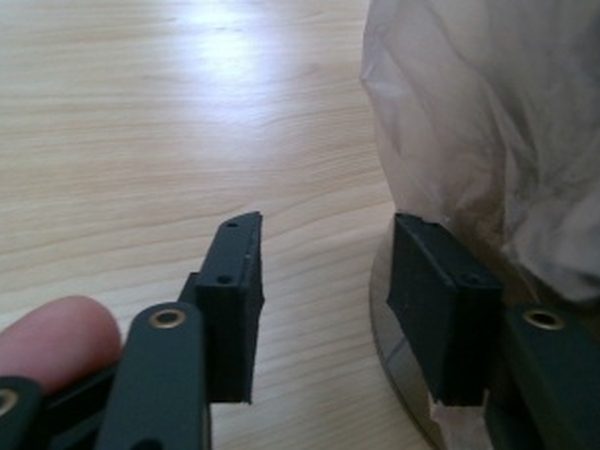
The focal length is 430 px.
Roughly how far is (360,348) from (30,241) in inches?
5.05

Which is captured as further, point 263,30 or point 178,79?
point 263,30

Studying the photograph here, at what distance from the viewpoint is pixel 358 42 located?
0.275 m

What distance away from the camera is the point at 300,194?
0.192 m

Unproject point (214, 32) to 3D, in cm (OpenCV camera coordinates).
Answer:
(-5.2, -11.7, 25.8)

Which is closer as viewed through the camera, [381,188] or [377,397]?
[377,397]

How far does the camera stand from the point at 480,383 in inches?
3.07

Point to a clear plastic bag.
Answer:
(553, 125)

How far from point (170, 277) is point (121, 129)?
8.4 centimetres

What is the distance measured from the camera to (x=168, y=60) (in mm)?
235

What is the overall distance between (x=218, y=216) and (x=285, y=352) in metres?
0.063

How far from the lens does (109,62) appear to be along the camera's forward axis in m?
0.226

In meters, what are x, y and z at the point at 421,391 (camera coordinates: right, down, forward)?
(0.041, 0.057, 0.146)

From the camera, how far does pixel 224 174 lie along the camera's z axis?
0.192 metres

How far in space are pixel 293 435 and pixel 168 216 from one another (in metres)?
0.095

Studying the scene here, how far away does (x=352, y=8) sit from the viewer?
0.991 ft

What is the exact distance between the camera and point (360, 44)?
0.274 meters

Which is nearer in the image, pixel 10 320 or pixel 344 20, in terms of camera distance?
pixel 10 320
